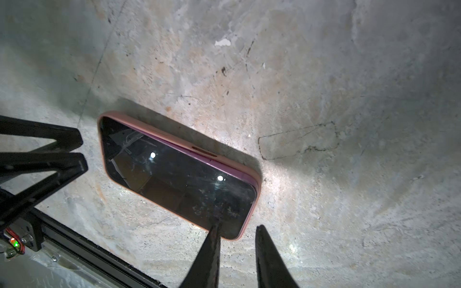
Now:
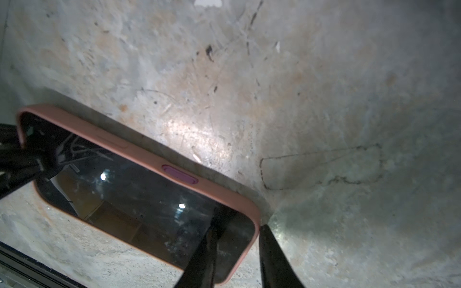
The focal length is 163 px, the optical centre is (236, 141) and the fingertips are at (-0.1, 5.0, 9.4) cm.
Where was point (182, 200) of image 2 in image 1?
[203, 173]
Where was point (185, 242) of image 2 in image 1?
[206, 206]
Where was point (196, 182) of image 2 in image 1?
[213, 159]
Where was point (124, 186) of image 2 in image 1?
[164, 164]
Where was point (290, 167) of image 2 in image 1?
[278, 142]
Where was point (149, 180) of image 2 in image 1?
[181, 159]
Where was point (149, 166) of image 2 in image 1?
[181, 148]
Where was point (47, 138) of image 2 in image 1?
[115, 133]
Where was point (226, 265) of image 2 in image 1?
[237, 224]
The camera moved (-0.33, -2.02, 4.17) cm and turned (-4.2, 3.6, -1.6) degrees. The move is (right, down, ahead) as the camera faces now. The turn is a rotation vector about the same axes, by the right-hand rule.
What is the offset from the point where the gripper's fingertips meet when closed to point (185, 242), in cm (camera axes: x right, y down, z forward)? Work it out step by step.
In image 1: (206, 206)
Lens distortion: small
Corrected for the turn = (206, 206) rotated by (4.2, -3.6, 1.6) degrees = (195, 192)
Disparity in y = 192 - 242 = -50 px
Pixels from centre = 192 - 141 = 51 px
Depth = (focal length × move down - pixels from centre × move ahead) / disparity = (163 × (-2.02) - 51 × 4.17) / (-50) = (-329.26 - 212.67) / (-50) = -541.93 / (-50) = 10.8 cm
Right of the camera ≈ -3.5 cm
Down from the camera ≈ 6.3 cm
From the fingertips = (right, down, depth) - fingertips = (-3.5, 6.3, 10.8) - (-0.1, 5.0, 9.4) = (-3.4, 1.3, 1.4) cm
Between the fingers? maybe
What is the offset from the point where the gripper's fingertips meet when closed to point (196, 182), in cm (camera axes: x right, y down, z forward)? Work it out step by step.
In image 1: (213, 159)
Lens distortion: small
Corrected for the turn = (213, 159) rotated by (4.2, -3.6, 1.6) degrees = (202, 146)
Disparity in y = 146 - 182 = -36 px
Pixels from centre = 146 - 141 = 5 px
Depth = (focal length × move down - pixels from centre × move ahead) / disparity = (163 × (-2.02) - 5 × 4.17) / (-36) = (-329.26 - 20.85) / (-36) = -350.11 / (-36) = 9.7 cm
Right of the camera = (x - centre x) × depth / focal length = (196 - 236) × 9.7 / 163 = -2.4 cm
Down from the camera = (y - centre y) × depth / focal length = (182 - 141) × 9.7 / 163 = 2.4 cm
From the fingertips = (right, down, depth) - fingertips = (-2.4, 2.4, 9.7) - (-0.1, 5.0, 9.4) = (-2.3, -2.6, 0.3) cm
Between the fingers? no
